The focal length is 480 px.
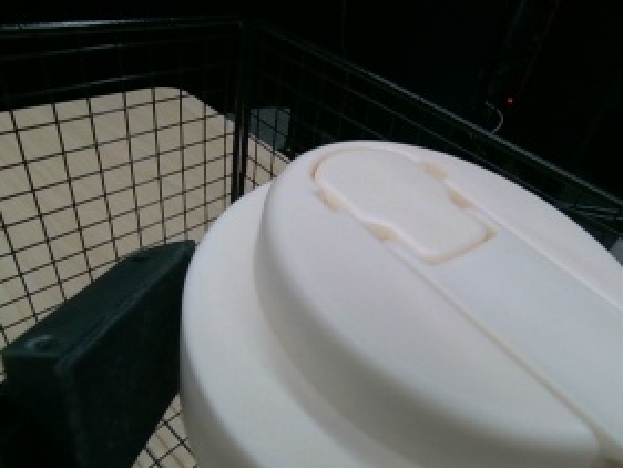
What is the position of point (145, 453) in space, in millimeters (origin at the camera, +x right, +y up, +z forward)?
(-74, -99, 230)

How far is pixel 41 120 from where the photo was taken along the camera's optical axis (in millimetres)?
439

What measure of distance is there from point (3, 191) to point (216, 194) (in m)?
0.141

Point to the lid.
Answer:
(435, 324)

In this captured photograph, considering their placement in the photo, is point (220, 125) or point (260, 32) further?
point (220, 125)

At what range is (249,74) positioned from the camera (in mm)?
232

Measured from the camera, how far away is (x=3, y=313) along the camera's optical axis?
0.283 m

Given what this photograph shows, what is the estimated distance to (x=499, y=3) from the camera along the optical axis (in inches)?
48.15

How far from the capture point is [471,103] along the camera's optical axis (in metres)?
1.417

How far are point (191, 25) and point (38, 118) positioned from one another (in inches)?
11.58

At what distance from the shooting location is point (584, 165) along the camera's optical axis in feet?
4.544

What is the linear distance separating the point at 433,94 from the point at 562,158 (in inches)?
17.61

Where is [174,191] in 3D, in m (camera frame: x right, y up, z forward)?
(-0.105, 0.033, 0.389)

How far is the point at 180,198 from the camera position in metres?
0.385

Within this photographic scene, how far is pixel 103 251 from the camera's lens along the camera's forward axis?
0.329m

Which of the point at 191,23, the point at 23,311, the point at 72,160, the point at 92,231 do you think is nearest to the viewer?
the point at 191,23

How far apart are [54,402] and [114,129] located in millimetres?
427

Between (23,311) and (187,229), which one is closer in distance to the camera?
(23,311)
